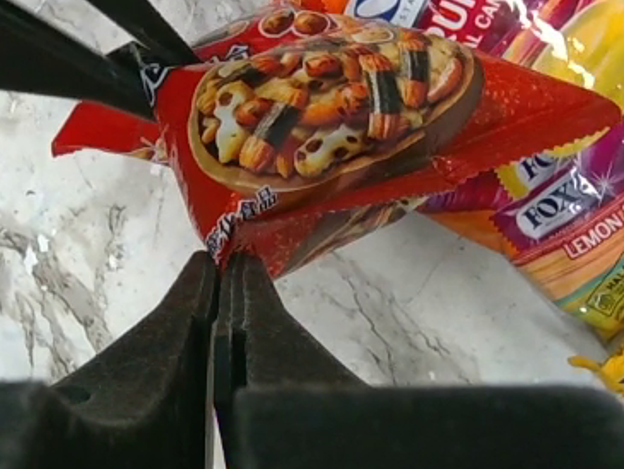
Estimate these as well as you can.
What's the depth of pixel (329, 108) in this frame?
146 mm.
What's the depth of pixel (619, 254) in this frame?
217 mm.
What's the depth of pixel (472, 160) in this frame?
158 mm.
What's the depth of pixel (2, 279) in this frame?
312 mm.
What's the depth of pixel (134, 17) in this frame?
154 mm.
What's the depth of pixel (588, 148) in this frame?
211 mm.
